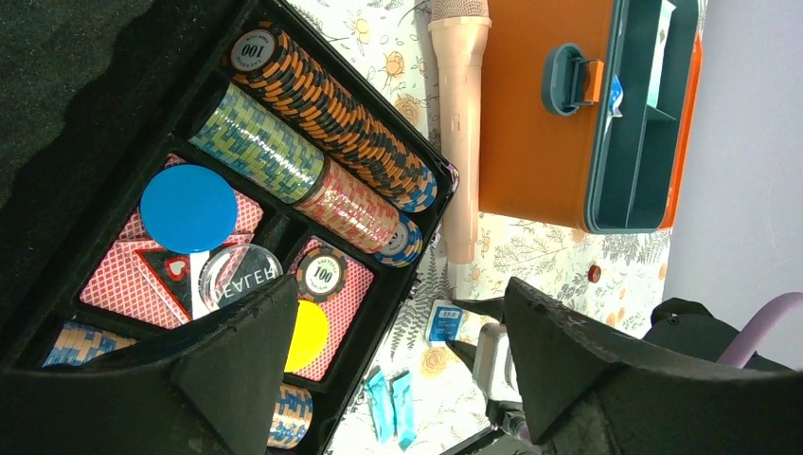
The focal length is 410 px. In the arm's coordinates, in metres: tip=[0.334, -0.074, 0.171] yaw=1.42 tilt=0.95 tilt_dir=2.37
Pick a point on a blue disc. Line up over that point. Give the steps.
Blue disc: pixel (187, 204)
Going straight down, the gripper lands at: (257, 235)
Offset right in the image: about -0.040 m
Offset up in the image: about 0.021 m
Image right, in the arm's axes = (cos(yaw), sin(yaw)) = (cos(1.42), sin(1.42)) = (0.150, 0.989)
Image up, in the arm's axes = (-sin(yaw), cos(yaw)) = (-0.989, 0.150)
Move = offset right * image right + offset up * image up = -0.040 * (0.150, 0.989) + 0.021 * (-0.989, 0.150) = (-0.027, -0.036) m
Goal = tip + move = (0.334, -0.074) + (-0.027, -0.036) = (0.307, -0.110) m
Length of the move = sqrt((-0.027)^2 + (-0.036)^2) = 0.045 m
Already lined up (within 0.02 m)? 0.045 >= 0.02, so no
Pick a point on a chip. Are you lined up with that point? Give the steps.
Chip: pixel (322, 274)
Going straight down, the gripper lands at: (257, 235)
Offset right in the image: about 0.043 m
Offset up in the image: about -0.031 m
Image right, in the arm's axes = (cos(yaw), sin(yaw)) = (cos(1.42), sin(1.42)) = (0.150, 0.989)
Image up, in the arm's axes = (-sin(yaw), cos(yaw)) = (-0.989, 0.150)
Move = offset right * image right + offset up * image up = 0.043 * (0.150, 0.989) + (-0.031) * (-0.989, 0.150) = (0.037, 0.038) m
Goal = tip + move = (0.334, -0.074) + (0.037, 0.038) = (0.371, -0.036) m
Length of the move = sqrt(0.037^2 + 0.038^2) = 0.053 m
Lined up (within 0.02 m)? 0.053 >= 0.02, so no
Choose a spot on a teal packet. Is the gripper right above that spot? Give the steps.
Teal packet: pixel (402, 384)
Going straight down, the gripper lands at: (257, 235)
Offset right in the image: about 0.137 m
Offset up in the image: about -0.157 m
Image right, in the arm's axes = (cos(yaw), sin(yaw)) = (cos(1.42), sin(1.42)) = (0.150, 0.989)
Image up, in the arm's axes = (-sin(yaw), cos(yaw)) = (-0.989, 0.150)
Move = offset right * image right + offset up * image up = 0.137 * (0.150, 0.989) + (-0.157) * (-0.989, 0.150) = (0.176, 0.112) m
Goal = tip + move = (0.334, -0.074) + (0.176, 0.112) = (0.510, 0.038) m
Length of the move = sqrt(0.176^2 + 0.112^2) = 0.209 m
Lined up (within 0.02 m)? 0.209 >= 0.02, so no
